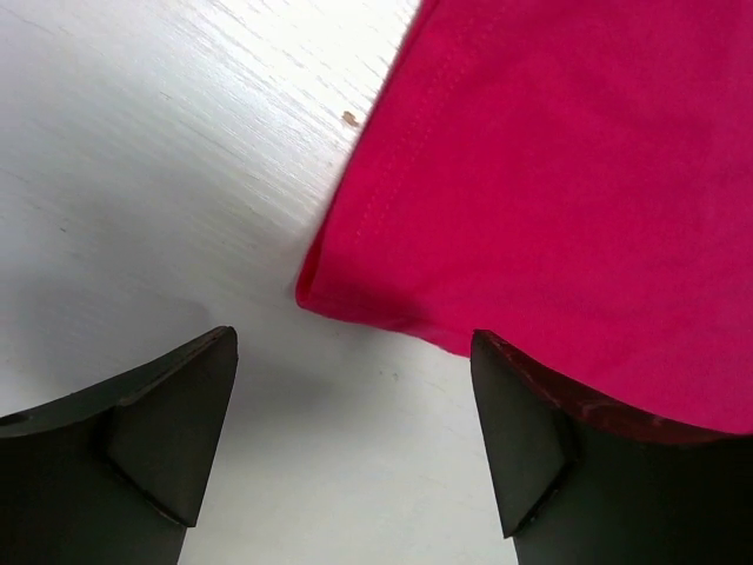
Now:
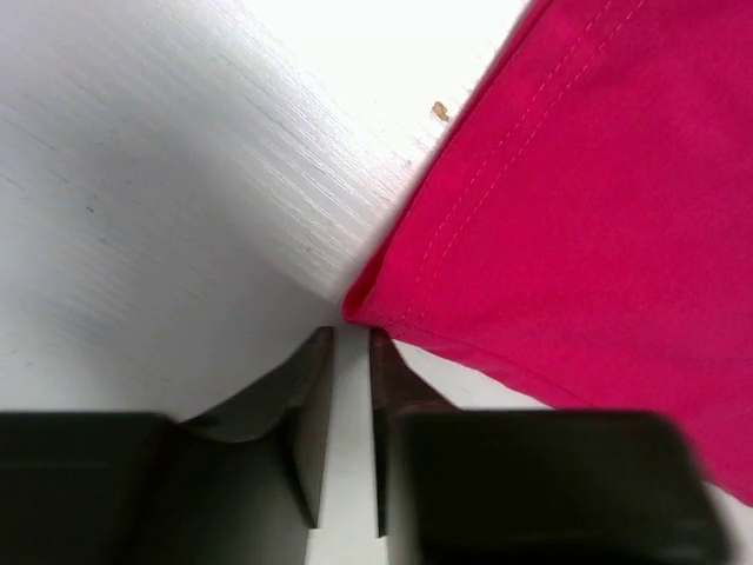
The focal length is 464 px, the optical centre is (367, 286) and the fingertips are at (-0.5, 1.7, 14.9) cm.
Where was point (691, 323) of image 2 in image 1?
[600, 278]
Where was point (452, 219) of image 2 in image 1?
[373, 208]
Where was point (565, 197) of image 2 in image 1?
[468, 180]
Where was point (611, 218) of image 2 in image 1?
[512, 194]
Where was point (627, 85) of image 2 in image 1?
[504, 82]
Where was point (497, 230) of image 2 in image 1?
[414, 214]
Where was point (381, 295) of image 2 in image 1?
[324, 281]
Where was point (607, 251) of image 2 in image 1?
[514, 222]
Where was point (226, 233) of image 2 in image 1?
[182, 239]
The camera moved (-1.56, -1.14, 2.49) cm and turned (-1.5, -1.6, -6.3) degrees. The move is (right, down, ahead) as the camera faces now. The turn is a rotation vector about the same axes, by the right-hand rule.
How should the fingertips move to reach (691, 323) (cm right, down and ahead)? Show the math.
Match in image 1: (600, 278)
Lens distortion: small
Corrected for the turn = (600, 278) rotated by (1.5, 1.6, 6.3) degrees = (617, 292)
Parallax in x = 617 - 691 = -74 px
Pixels from centre = 617 - 367 = 250 px
Depth = (focal length * move right - pixels from centre * move ahead) / parallax = (464 * (-1.56) - 250 * 2.49) / (-74) = (-723.84 - 622.5) / (-74) = -1346.34 / (-74) = 18.2 cm
Right of the camera: about 12.9 cm
Down from the camera: about 1.4 cm
From the fingertips = (right, down, depth) - fingertips = (12.9, 1.4, 18.2) - (-0.5, 1.7, 14.9) = (13.4, -0.3, 3.3) cm
Between the fingers? no
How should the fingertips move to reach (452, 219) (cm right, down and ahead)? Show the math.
Match in image 1: (373, 208)
Lens distortion: small
Corrected for the turn = (373, 208) rotated by (1.5, 1.6, 6.3) degrees = (395, 197)
Parallax in x = 395 - 452 = -57 px
Pixels from centre = 395 - 367 = 28 px
Depth = (focal length * move right - pixels from centre * move ahead) / parallax = (464 * (-1.56) - 28 * 2.49) / (-57) = (-723.84 - 69.72) / (-57) = -793.56 / (-57) = 13.9 cm
Right of the camera = (x - centre x) * depth / focal length = (452 - 367) * 13.9 / 464 = 2.5 cm
Down from the camera = (y - centre y) * depth / focal length = (219 - 286) * 13.9 / 464 = -2.0 cm
From the fingertips = (right, down, depth) - fingertips = (2.5, -2.0, 13.9) - (-0.5, 1.7, 14.9) = (3.0, -3.7, -1.0) cm
Between the fingers? no
